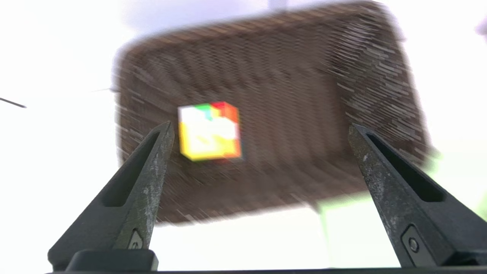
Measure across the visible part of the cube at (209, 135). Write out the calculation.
Real size ~ 6.4 cm
Edge pixels: (207, 103), (211, 159)
Size in pixels = sqrt((211 - 207)**2 + (159 - 103)**2) = 56 px
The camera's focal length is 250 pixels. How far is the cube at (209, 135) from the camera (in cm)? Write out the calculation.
Distance = focal length * real size / size in pixels = 250 * 6.4 / 56 = 28.6 cm
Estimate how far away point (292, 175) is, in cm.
28.4
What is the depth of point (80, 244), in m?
0.063
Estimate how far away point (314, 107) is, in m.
0.339
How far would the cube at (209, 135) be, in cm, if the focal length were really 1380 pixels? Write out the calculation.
Distance = focal length * real size / size in pixels = 1380 * 6.4 / 56 = 157.7 cm
